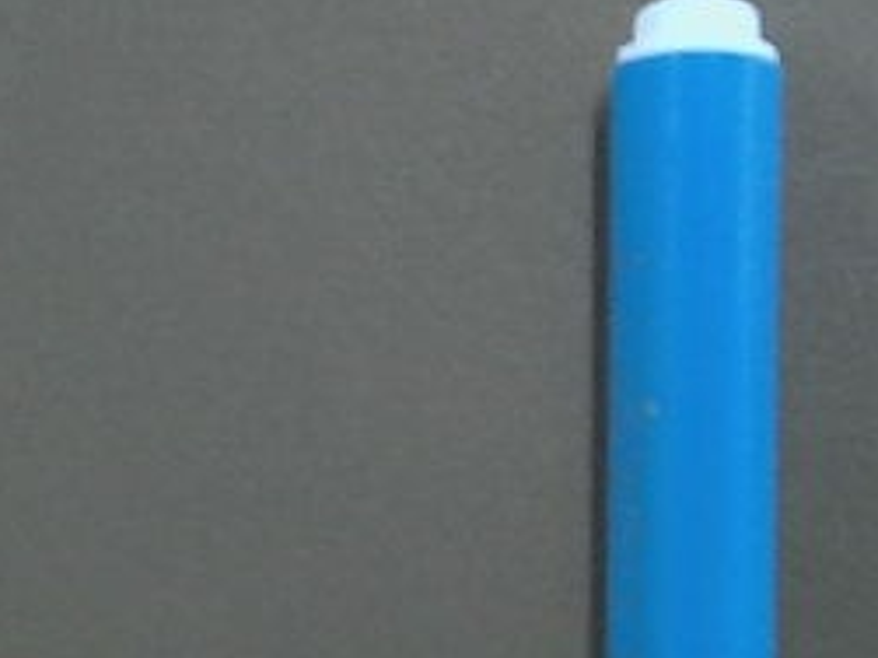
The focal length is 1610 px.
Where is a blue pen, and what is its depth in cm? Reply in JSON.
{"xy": [701, 78], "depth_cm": 13.5}
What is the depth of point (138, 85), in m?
0.153
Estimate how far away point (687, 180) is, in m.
0.136
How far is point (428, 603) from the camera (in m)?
0.153
